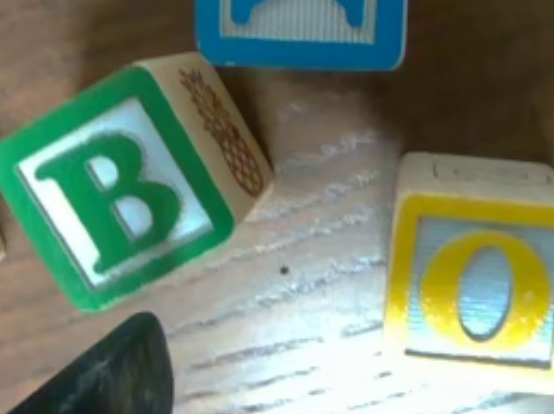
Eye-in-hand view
Q: how wide would u say the green cube at 119,173 is
[cm] Number only.
A: 3.8
Q: How far does the yellow cube at 488,285 lie from the point of view of this shot? [cm] Number only.
A: 10.4
